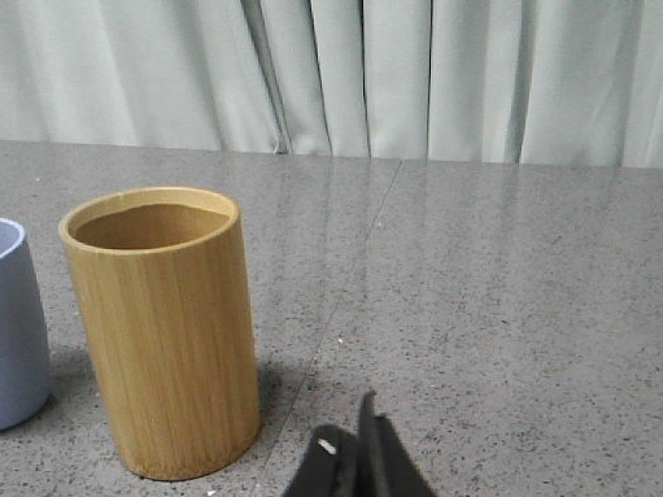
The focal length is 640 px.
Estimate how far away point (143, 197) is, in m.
0.336
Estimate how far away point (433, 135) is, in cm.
76.3
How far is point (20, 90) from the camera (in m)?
0.850
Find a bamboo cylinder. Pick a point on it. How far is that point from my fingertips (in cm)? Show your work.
Where the fingertips would meet: pixel (358, 471), depth ≈ 11.7 cm
Bamboo cylinder: pixel (155, 253), depth ≈ 26.9 cm
Forward = object depth - fingertip depth = 26.9 - 11.7 = 15.2 cm
Right of the fingertips ≈ -8.2 cm
Down from the fingertips ≈ -5.0 cm
Total distance = √(forward² + right² + down²) = √(15.2² + (-8.2)² + (-5.0)²) = 18.0 cm
